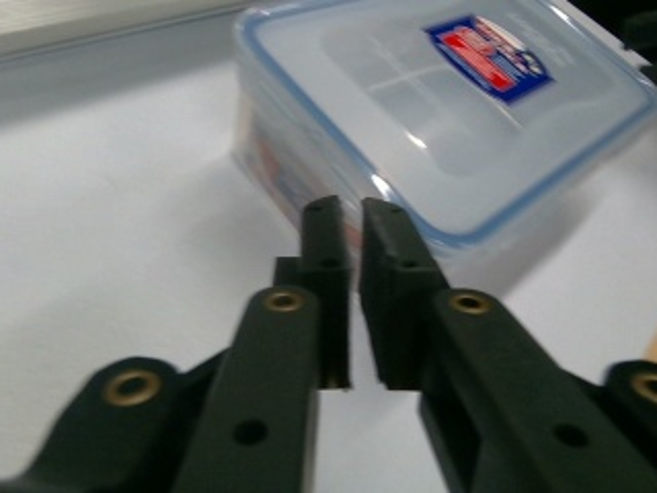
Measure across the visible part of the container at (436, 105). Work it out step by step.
True size ≈ 18.5 cm
Edge pixels: (241, 127), (637, 127)
Size in the image = 637 − 241 = 396 px
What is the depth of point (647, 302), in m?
0.251
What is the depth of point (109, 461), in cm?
5.0
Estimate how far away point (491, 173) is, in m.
0.167
